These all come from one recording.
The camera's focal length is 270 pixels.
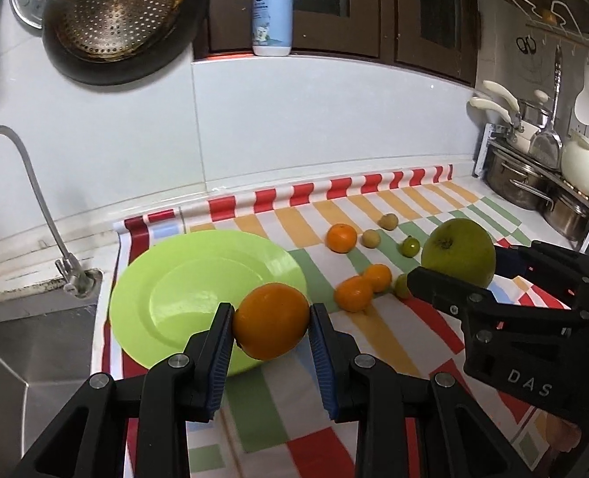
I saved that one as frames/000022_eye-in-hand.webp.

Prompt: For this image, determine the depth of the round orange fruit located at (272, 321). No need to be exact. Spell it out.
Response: Ten centimetres

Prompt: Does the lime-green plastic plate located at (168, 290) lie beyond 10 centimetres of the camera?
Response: Yes

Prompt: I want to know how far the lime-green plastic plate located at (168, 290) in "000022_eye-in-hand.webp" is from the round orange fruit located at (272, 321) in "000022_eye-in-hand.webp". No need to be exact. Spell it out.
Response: Twenty-three centimetres

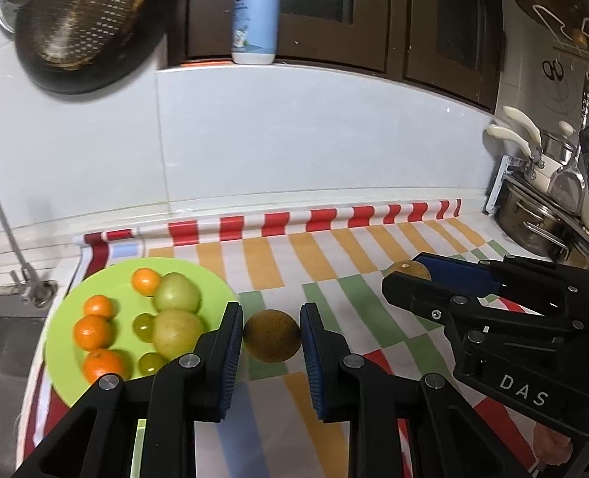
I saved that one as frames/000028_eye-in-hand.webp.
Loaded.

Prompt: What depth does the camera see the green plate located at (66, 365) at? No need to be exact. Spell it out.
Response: Seventeen centimetres

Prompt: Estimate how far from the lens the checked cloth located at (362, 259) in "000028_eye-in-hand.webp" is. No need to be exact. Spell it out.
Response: Thirty-eight centimetres

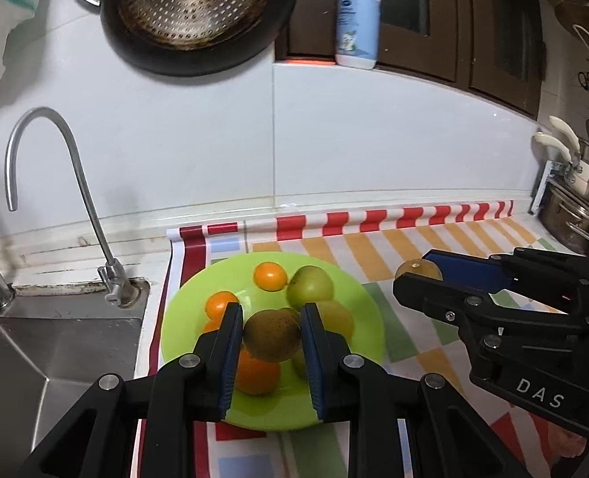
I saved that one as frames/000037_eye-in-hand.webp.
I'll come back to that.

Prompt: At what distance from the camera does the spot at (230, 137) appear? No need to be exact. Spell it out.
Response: Thirty-two centimetres

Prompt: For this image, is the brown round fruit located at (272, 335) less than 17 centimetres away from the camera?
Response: Yes

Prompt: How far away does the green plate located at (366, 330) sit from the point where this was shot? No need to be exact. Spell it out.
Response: Twenty-five centimetres

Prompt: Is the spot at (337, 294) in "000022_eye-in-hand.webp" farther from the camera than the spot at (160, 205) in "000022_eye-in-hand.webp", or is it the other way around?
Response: The spot at (160, 205) in "000022_eye-in-hand.webp"

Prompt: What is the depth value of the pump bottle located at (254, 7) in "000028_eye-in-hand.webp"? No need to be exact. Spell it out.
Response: Twenty-five centimetres

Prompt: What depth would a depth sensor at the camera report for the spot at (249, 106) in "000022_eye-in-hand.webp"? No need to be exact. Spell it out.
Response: Thirty-six centimetres

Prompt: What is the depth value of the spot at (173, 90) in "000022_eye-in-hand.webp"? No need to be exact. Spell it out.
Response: Thirty centimetres

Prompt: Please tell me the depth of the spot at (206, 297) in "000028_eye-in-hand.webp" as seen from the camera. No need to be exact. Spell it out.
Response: Twenty-eight centimetres

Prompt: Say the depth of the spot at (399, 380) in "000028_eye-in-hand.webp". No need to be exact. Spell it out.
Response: Seven centimetres

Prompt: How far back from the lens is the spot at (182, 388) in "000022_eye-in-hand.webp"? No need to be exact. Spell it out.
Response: Six centimetres

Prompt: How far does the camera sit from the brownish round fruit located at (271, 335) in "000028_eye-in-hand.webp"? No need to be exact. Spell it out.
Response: Eleven centimetres

